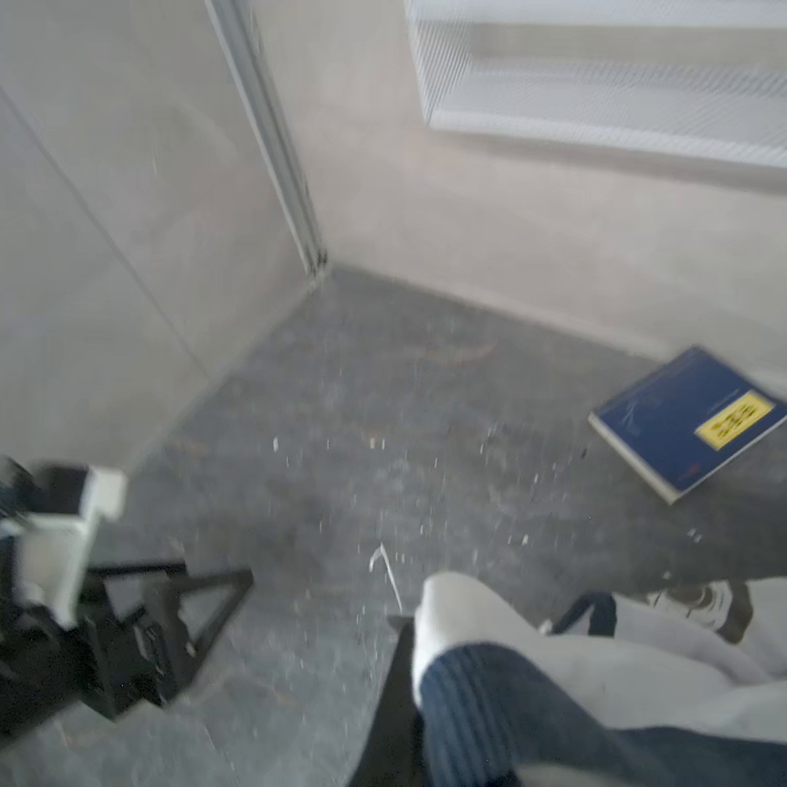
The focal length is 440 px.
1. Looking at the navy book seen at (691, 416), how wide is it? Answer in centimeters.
13 cm.
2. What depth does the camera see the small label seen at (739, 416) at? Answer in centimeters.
51 cm.
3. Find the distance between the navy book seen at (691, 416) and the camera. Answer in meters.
0.51 m.
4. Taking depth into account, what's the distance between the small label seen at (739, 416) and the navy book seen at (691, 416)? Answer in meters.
0.05 m.
